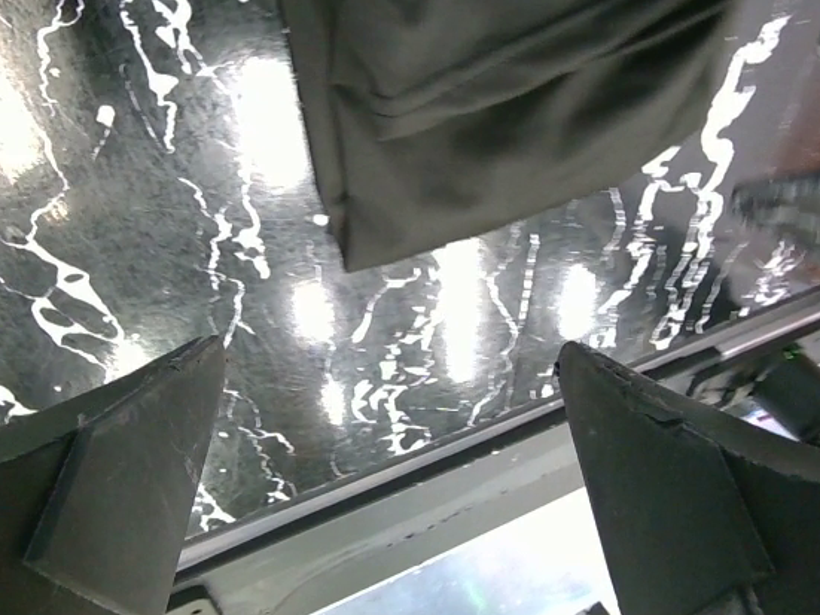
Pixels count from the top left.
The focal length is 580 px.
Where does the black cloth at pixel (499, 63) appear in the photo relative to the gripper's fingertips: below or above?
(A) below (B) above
(B)
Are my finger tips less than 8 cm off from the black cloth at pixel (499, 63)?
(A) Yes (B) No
(B)
